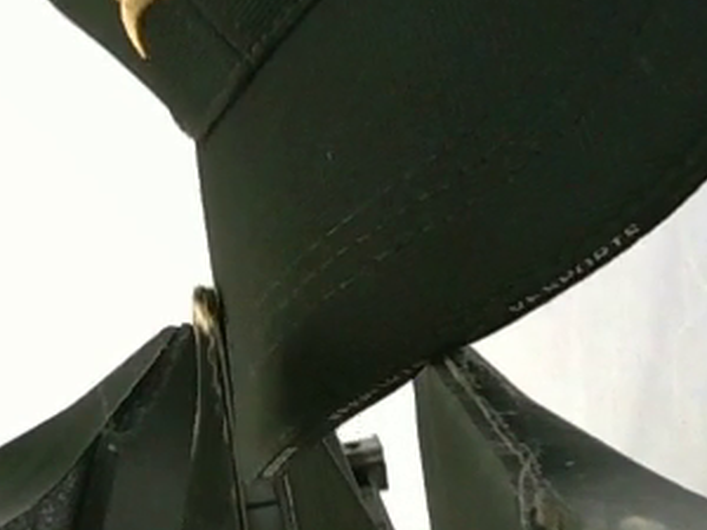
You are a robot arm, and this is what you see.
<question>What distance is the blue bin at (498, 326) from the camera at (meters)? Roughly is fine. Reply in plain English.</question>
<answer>The camera can't see the blue bin from here.</answer>
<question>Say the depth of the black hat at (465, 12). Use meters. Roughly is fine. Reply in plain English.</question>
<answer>Depth: 0.13 m.</answer>
